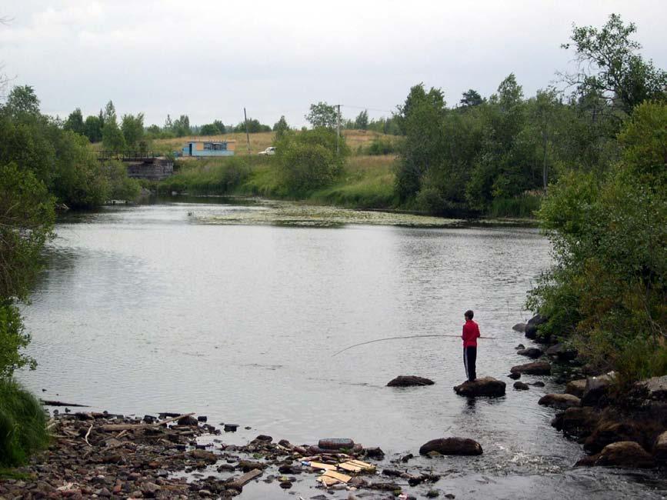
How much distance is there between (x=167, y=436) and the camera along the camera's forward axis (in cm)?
1952

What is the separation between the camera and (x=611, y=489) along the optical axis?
1702 centimetres

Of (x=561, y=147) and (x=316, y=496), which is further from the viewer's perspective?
(x=561, y=147)

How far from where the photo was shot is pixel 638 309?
78.1 feet

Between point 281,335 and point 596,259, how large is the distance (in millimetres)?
12905

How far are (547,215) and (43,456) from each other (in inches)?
918

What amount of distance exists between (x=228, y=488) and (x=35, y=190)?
38.0 feet

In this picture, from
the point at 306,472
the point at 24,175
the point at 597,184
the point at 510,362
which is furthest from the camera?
the point at 597,184

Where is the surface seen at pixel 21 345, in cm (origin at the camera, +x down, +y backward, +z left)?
(238, -2061, 782)

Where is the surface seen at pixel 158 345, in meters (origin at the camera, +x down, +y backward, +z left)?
(3.58, -30.98, 6.57)

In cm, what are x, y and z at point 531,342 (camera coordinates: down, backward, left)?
(362, -3216, -775)

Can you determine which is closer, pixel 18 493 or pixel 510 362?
pixel 18 493

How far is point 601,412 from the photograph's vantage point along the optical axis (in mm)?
21078

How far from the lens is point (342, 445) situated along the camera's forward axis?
63.6 feet

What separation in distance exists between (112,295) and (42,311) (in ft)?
17.0

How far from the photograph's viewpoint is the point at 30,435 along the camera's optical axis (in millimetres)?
17547

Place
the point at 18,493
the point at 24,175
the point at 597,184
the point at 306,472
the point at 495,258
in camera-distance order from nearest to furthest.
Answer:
the point at 18,493 < the point at 306,472 < the point at 24,175 < the point at 597,184 < the point at 495,258

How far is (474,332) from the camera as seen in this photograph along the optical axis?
24641 millimetres

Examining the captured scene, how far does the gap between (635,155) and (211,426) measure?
21.4m

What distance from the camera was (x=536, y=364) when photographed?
27.4 m

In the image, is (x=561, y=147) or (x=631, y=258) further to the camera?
(x=561, y=147)

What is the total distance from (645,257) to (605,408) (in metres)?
5.15

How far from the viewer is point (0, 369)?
58.9ft
